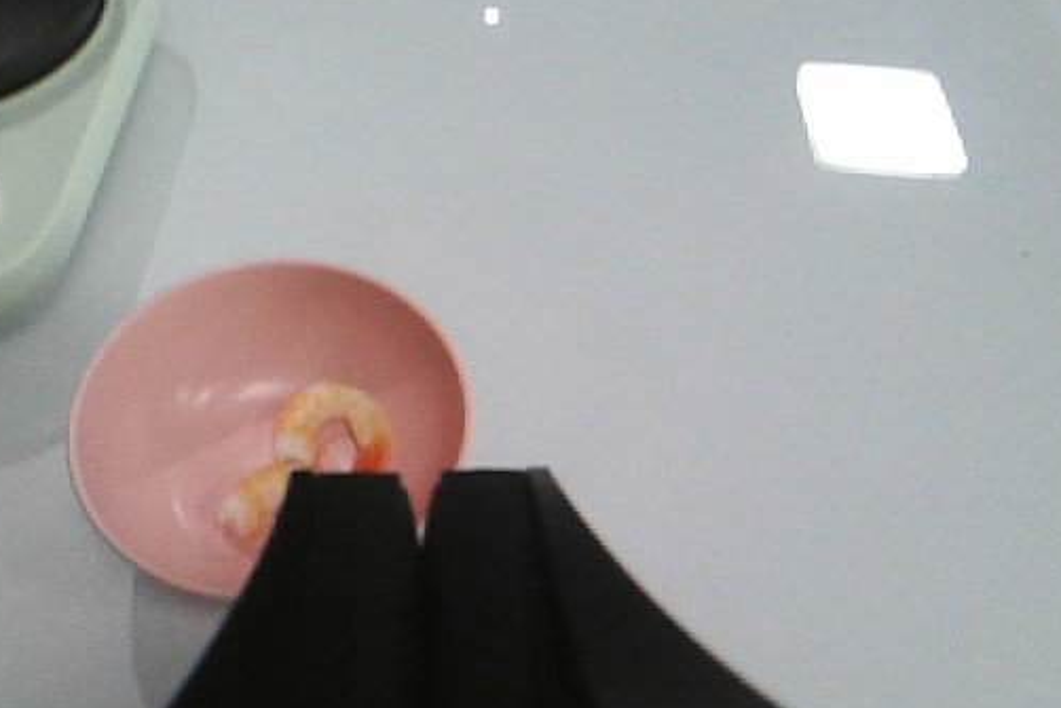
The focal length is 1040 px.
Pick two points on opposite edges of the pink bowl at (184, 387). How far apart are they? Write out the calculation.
Actual span: about 13.4 cm
Edge pixels: (77, 491), (446, 344)
Apparent span = sqrt((446 - 77)^2 + (491 - 344)^2) = 397 px
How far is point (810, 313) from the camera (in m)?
0.459
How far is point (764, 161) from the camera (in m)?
0.520
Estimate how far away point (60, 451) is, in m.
0.408
